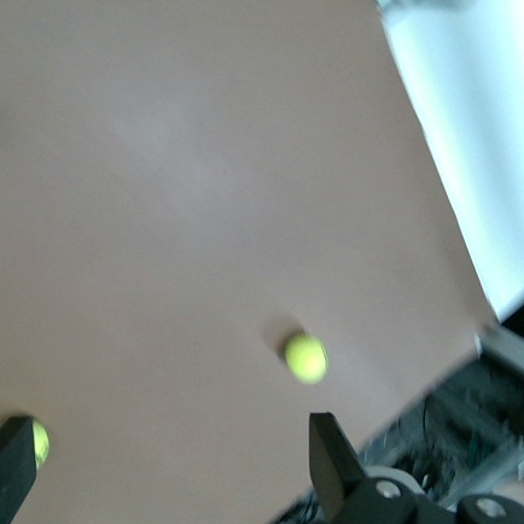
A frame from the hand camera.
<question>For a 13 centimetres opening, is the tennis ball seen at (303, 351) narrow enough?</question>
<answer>yes</answer>
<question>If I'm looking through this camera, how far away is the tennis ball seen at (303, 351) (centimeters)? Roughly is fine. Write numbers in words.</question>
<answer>seventy-six centimetres</answer>
